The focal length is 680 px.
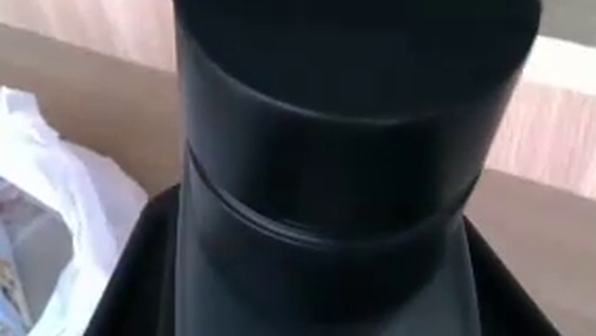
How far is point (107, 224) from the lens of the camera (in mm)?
527

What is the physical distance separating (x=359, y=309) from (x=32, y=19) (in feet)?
2.713

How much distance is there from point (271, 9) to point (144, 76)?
0.732m

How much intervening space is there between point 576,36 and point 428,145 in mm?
320

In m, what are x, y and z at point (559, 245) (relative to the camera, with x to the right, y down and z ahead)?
(0.221, 0.067, 0.595)

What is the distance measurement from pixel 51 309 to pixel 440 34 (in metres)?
0.440

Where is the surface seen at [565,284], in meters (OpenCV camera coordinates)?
(0.216, 0.096, 0.565)

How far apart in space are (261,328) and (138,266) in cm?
3.1

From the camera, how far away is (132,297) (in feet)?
0.323

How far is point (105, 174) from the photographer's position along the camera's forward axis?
22.73 inches

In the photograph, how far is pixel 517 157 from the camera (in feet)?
1.966

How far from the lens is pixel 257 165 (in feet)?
0.211

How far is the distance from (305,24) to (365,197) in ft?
0.055

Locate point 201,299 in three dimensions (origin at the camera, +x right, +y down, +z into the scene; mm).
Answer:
(-12, 16, 83)

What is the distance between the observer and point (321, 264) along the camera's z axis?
7.3 centimetres

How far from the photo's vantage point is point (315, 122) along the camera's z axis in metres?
0.058

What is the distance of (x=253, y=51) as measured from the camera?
61mm

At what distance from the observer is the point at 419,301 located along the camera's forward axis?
0.086 metres
